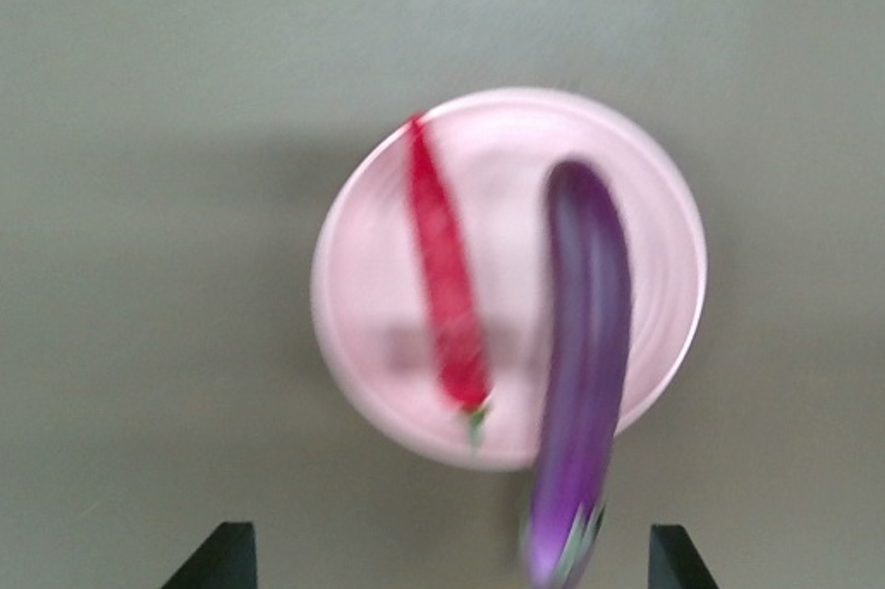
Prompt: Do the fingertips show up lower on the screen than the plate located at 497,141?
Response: yes

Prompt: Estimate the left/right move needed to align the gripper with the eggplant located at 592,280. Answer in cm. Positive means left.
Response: -5.4

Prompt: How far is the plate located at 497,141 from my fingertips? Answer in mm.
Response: 218

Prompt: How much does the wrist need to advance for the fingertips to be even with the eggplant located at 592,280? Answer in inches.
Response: 5.9

